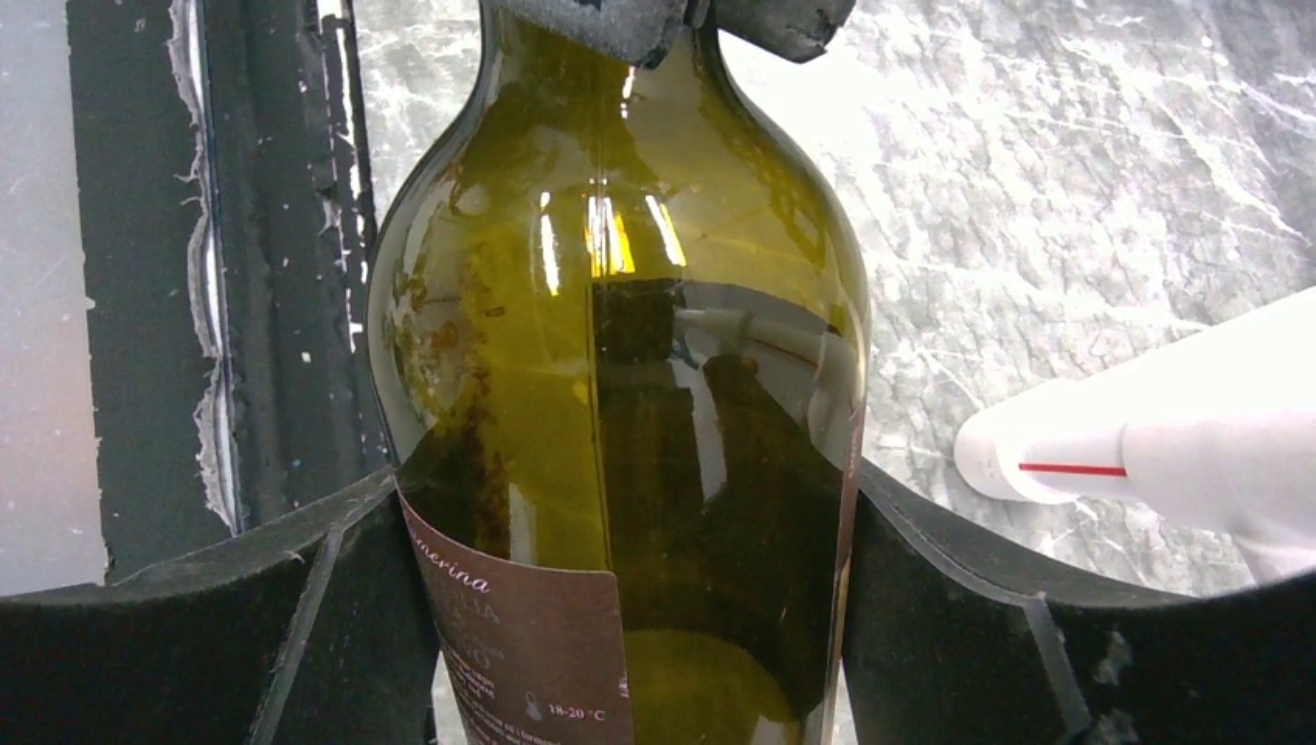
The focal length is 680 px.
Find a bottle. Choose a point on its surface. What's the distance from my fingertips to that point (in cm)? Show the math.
Where the fingertips would meet: at (644, 454), depth: about 14.9 cm
Bottle: at (618, 311), depth: about 7.6 cm
Forward = object depth - fingertip depth = 7.6 - 14.9 = -7.3 cm
Right of the fingertips: about 0.0 cm
Down from the fingertips: about -2.5 cm
Total distance = sqrt(forward^2 + right^2 + down^2) = sqrt((-7.3)^2 + 0.0^2 + (-2.5)^2) = 7.7 cm
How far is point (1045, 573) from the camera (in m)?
0.073
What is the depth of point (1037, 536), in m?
0.259
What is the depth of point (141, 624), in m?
0.057
